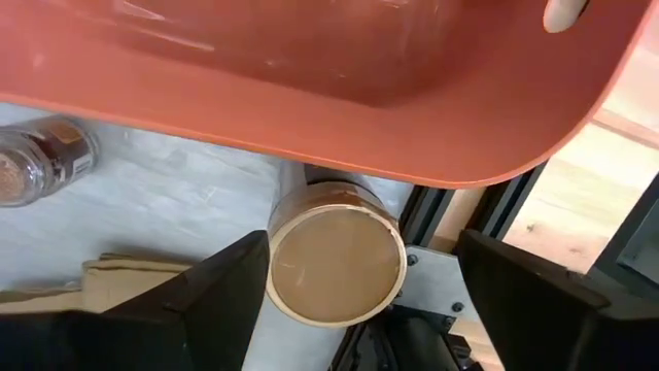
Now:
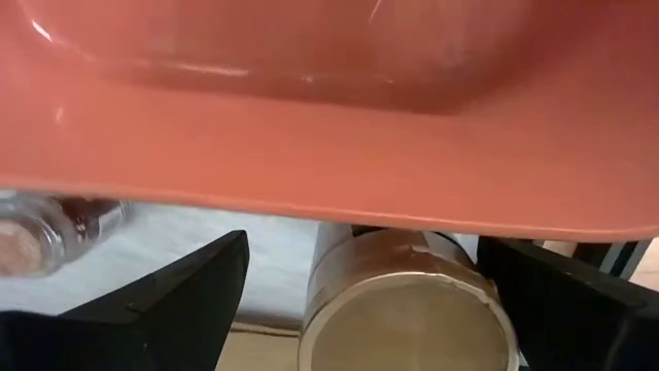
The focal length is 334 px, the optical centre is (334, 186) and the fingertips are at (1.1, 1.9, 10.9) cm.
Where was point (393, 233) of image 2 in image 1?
[334, 183]
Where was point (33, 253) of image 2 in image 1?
[17, 182]
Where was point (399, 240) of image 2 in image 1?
[338, 187]
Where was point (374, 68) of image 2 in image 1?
[328, 63]
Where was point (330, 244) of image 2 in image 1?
[289, 189]
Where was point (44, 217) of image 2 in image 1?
[28, 152]
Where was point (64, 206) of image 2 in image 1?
[41, 147]
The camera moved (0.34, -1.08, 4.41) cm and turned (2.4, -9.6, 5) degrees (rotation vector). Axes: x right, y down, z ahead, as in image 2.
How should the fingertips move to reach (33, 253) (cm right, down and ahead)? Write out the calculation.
Same point in image 1: (17, 182)
Lens distortion: small
Without the rotation = (17, 182) rotated by (-2.4, 9.6, -5) degrees = (110, 218)
Shift in x = 110 − 33 = 77 px
Pixels from centre = 110 − 334 = -224 px
Depth = (focal length × move right − pixels from centre × move ahead) ÷ shift = (334 × 0.34 − (-224) × 4.41) ÷ 77 = (113.56 − (-987.84)) ÷ 77 = 1101.4 ÷ 77 = 14.3 cm
Right of the camera ≈ -13.1 cm
Down from the camera ≈ 2.9 cm
Offset = (right, down, depth) − fingertips = (-13.1, 2.9, 14.3) − (1.1, 1.9, 10.9) = (-14.2, 1.0, 3.4) cm
Between the fingers? no
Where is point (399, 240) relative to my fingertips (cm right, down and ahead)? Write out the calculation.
Same point in image 1: (338, 187)
Lens distortion: small
Without the rotation = (338, 187) rotated by (-2.4, 9.6, -5) degrees = (395, 198)
Shift in y = 198 − 240 = -42 px
Pixels from centre = 198 − 186 = 12 px
Depth = (focal length × move down − pixels from centre × move ahead) ÷ shift = (334 × (-1.08) − 12 × 4.41) ÷ (-42) = (-360.72 − 52.92) ÷ (-42) = -413.64 ÷ (-42) = 9.8 cm
Right of the camera = (x − centre x) × depth ÷ focal length = (399 − 334) × 9.8 ÷ 334 = 1.9 cm
Down from the camera = (y − centre y) × depth ÷ focal length = (240 − 186) × 9.8 ÷ 334 = 1.6 cm
Offset = (right, down, depth) − fingertips = (1.9, 1.6, 9.8) − (1.1, 1.9, 10.9) = (0.8, -0.3, -1.1) cm
Between the fingers? yes
